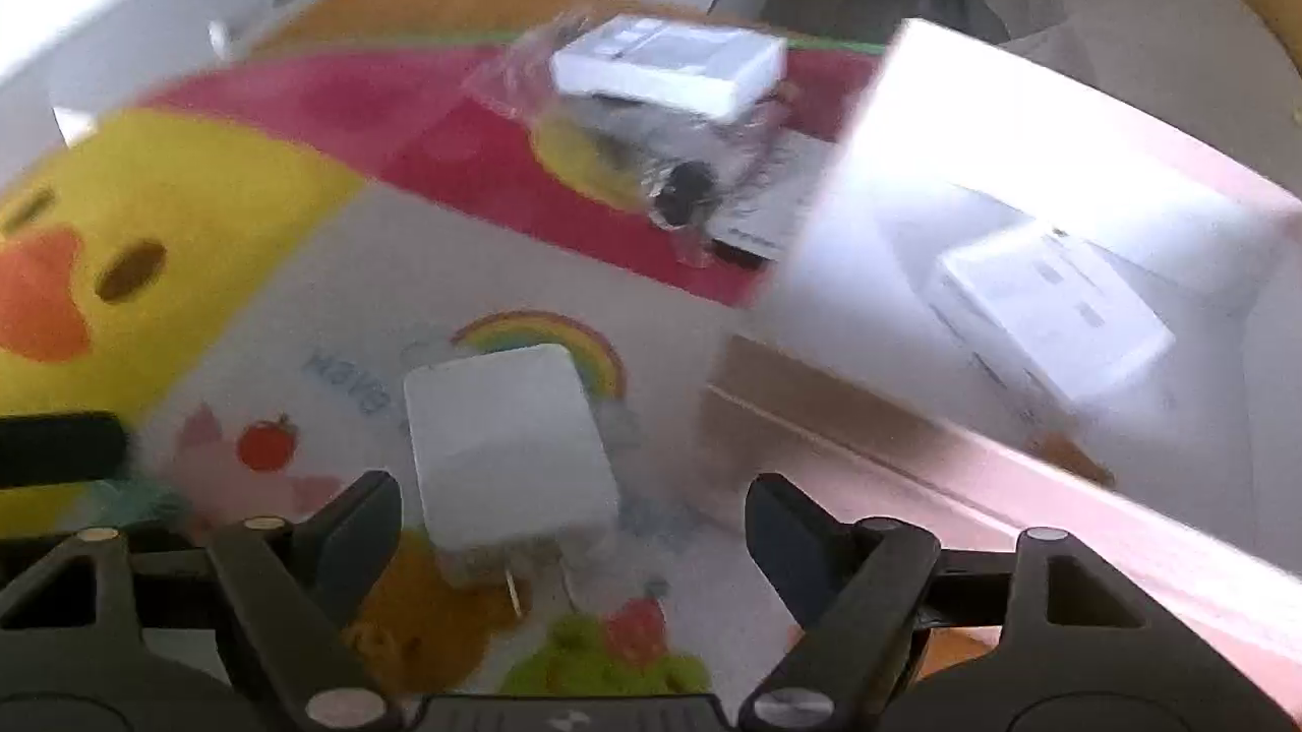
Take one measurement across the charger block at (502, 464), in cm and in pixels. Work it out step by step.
True size ~ 4.0 cm
Edge pixels: (417, 478), (606, 449)
Apparent size = sqrt((606 - 417)**2 + (478 - 449)**2) = 191 px
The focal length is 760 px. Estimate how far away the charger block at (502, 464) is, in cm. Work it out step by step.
Distance = focal length * true size / apparent size = 760 * 4.0 / 191 = 15.9 cm
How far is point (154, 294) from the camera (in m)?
0.241
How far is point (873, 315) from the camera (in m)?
0.237
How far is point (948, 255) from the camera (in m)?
0.233
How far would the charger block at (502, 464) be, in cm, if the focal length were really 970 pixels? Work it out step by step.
Distance = focal length * true size / apparent size = 970 * 4.0 / 191 = 20.3 cm
